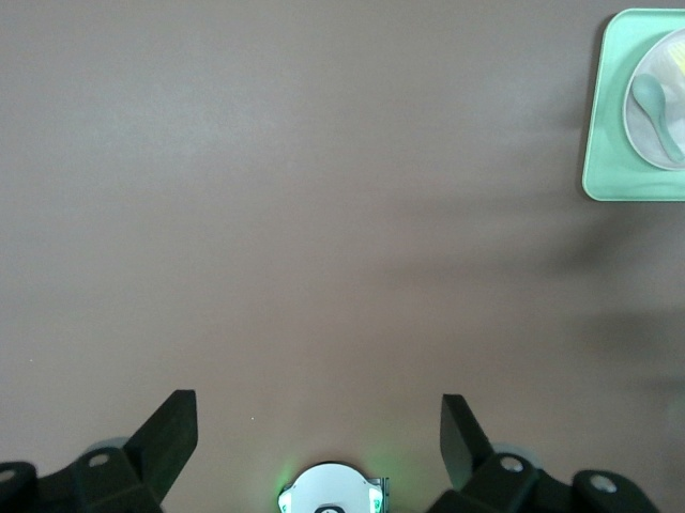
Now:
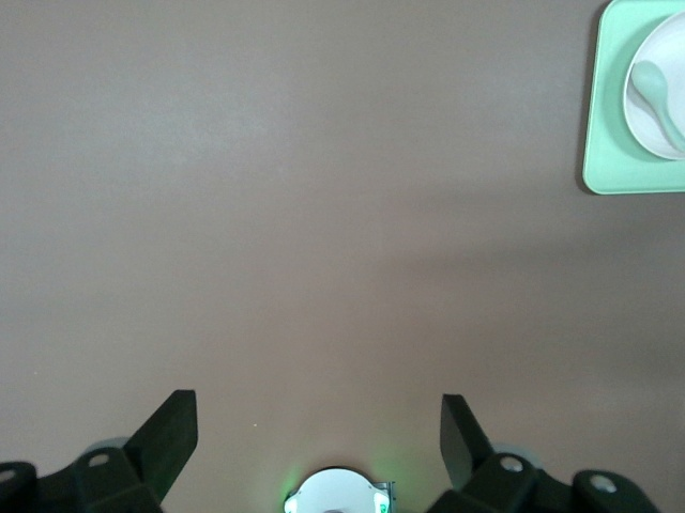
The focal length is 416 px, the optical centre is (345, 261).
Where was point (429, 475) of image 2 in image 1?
[423, 472]
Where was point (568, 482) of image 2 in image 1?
on the gripper
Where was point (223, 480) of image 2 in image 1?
[217, 473]
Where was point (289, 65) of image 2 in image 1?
[302, 62]
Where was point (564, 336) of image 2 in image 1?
[559, 337]
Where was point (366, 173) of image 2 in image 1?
[373, 171]
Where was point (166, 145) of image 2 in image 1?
[176, 136]
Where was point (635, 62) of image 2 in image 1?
[635, 75]
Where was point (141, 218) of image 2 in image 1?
[147, 208]
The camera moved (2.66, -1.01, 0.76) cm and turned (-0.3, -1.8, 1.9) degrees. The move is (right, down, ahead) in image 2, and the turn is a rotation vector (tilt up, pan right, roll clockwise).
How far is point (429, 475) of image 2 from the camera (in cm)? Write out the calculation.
Same point in image 1: (423, 472)
Lens distortion: small
Corrected for the turn = (423, 472) rotated by (0.3, 1.8, -1.9) degrees = (443, 468)
Disparity in x = 443 - 429 = 14 px
Pixels from centre = 443 - 345 = 98 px
Depth = (focal length * move right - pixels from centre * move ahead) / disparity = (416 * 2.66 - 98 * 0.76) / 14 = (1106.56 - 74.48) / 14 = 1032.08 / 14 = 73.7 cm
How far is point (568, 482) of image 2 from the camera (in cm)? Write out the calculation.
Same point in image 1: it moves with the camera, so can't triangulate
Estimated depth: about 72.3 cm
